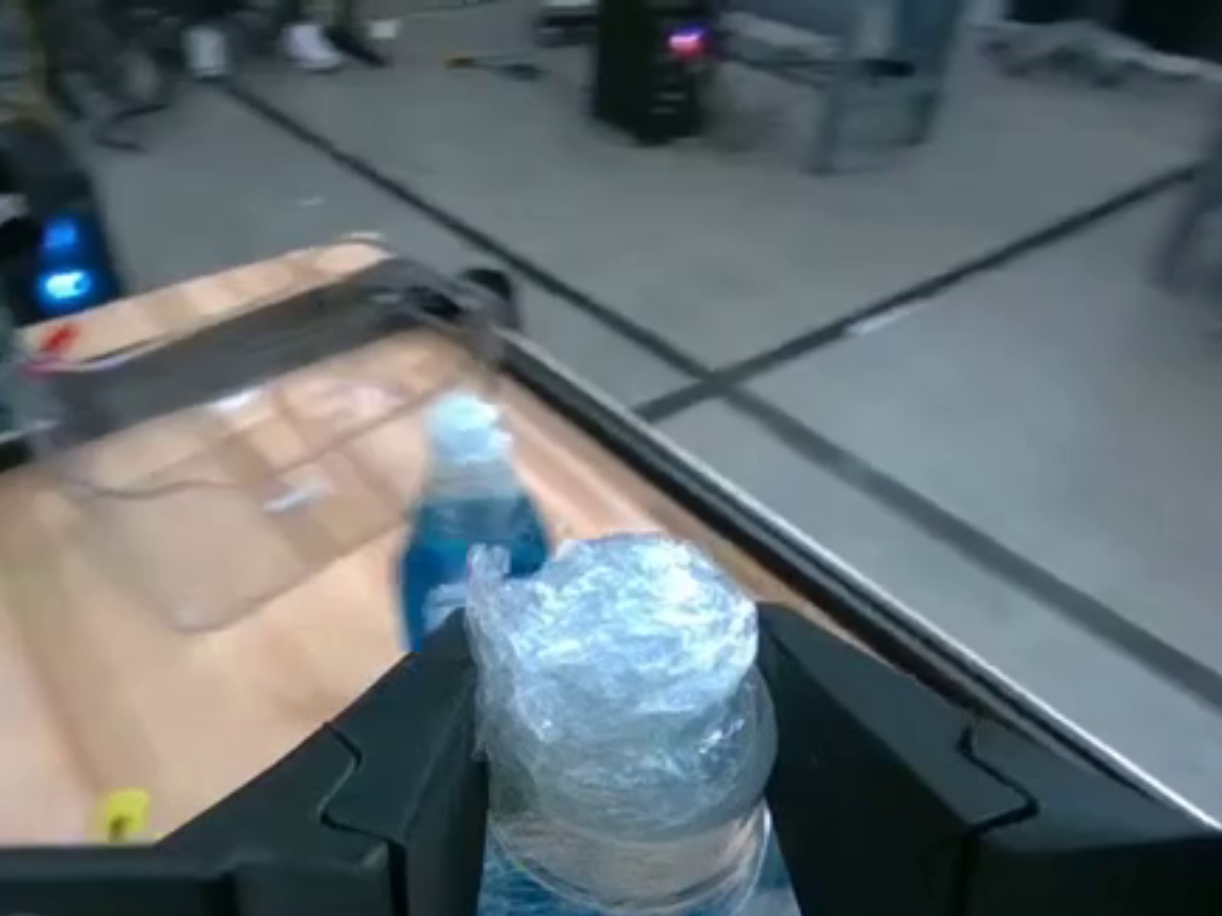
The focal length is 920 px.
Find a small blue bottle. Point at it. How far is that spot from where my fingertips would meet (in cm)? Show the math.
Where the fingertips would meet: pixel (639, 654), depth: about 10.9 cm
Small blue bottle: pixel (473, 509), depth: about 37.5 cm
Ahead = object depth - fingertip depth = 37.5 - 10.9 = 26.6 cm
Right of the fingertips: about -4.2 cm
Down from the fingertips: about -1.4 cm
Distance = sqrt(ahead^2 + right^2 + down^2) = sqrt(26.6^2 + (-4.2)^2 + (-1.4)^2) = 27.0 cm
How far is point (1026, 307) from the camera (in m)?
2.458
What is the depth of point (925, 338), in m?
2.347
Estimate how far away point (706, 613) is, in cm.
9.8
